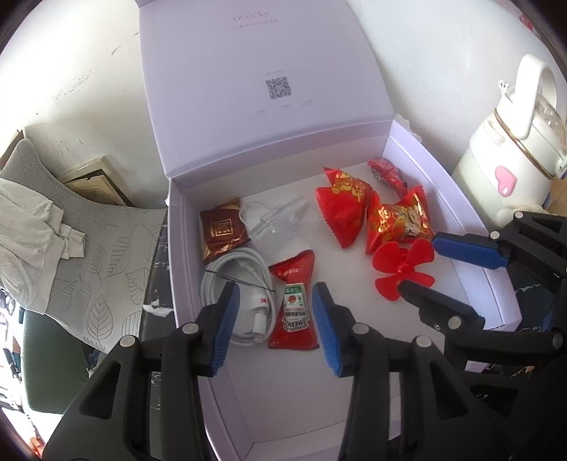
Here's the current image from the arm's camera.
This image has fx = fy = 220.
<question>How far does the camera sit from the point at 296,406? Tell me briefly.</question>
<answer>The distance from the camera to the point at 296,406 is 5 in.</answer>
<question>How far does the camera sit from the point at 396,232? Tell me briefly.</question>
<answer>The distance from the camera to the point at 396,232 is 6 in.</answer>
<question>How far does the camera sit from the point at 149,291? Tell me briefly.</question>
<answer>The distance from the camera to the point at 149,291 is 7 in.</answer>
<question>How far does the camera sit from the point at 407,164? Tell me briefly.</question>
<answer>The distance from the camera to the point at 407,164 is 7 in.</answer>
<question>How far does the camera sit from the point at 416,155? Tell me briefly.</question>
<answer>The distance from the camera to the point at 416,155 is 7 in.</answer>
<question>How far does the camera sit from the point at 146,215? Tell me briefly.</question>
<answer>The distance from the camera to the point at 146,215 is 24 in.</answer>
